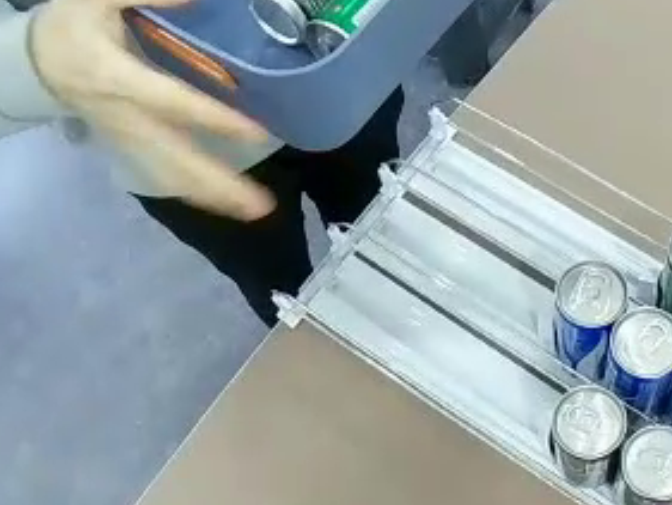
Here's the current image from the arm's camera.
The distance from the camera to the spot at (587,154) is 0.78 m.
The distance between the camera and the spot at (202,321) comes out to 1.83 m.
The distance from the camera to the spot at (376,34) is 0.47 m.
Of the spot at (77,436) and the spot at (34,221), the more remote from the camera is the spot at (34,221).
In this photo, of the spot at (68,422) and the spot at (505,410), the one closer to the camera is the spot at (505,410).
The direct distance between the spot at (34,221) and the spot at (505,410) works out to 1.64 m.
